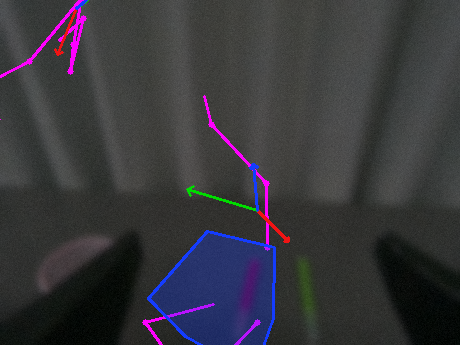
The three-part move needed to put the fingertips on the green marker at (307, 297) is 10.0 cm right, 27.8 cm down and 18.6 cm forward.
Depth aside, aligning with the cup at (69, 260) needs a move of 21.2 cm left and 20.3 cm down.
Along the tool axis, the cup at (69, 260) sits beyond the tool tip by 18.1 cm.
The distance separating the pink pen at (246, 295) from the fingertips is 33.8 cm.
